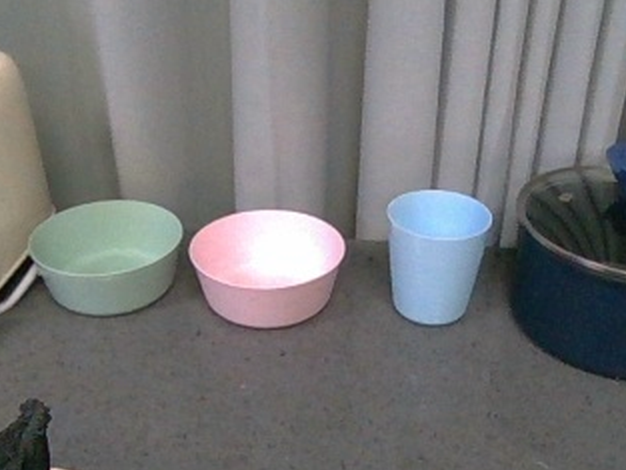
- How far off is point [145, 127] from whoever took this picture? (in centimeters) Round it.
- That's 68 cm.
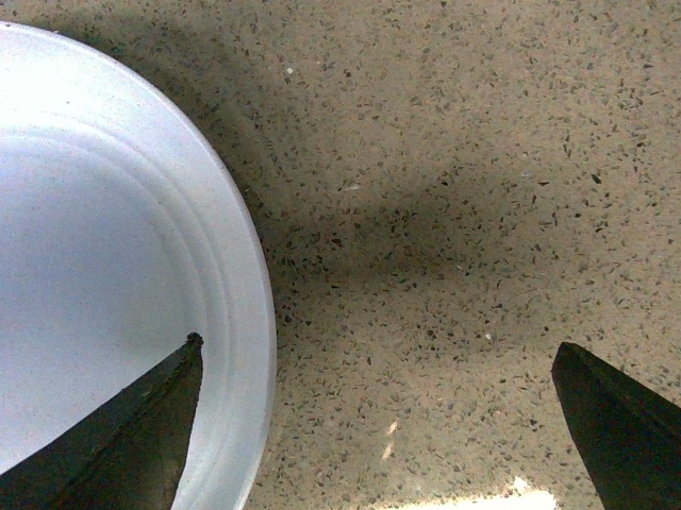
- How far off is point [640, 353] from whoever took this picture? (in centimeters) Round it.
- That's 15 cm.
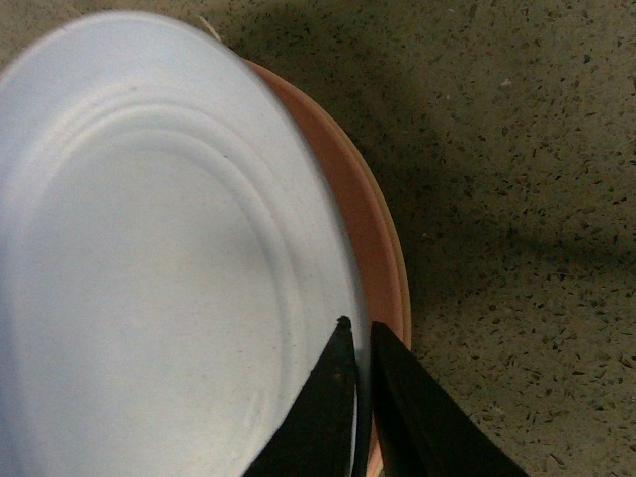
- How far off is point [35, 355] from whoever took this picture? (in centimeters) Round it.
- That's 17 cm.
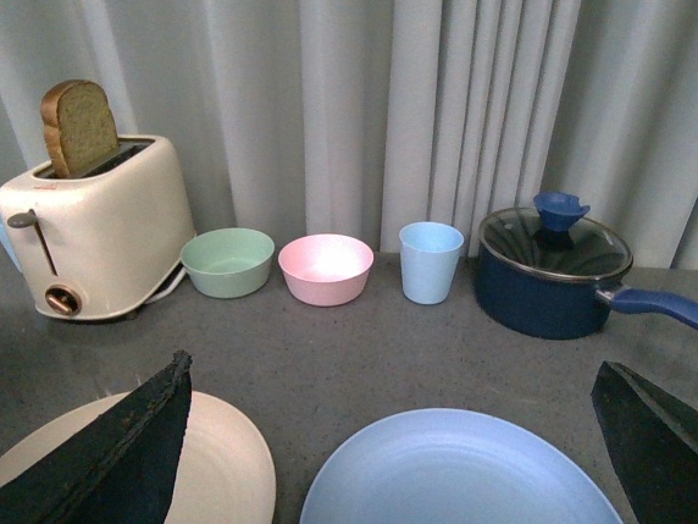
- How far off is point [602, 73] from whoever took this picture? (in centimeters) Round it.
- That's 57 cm.
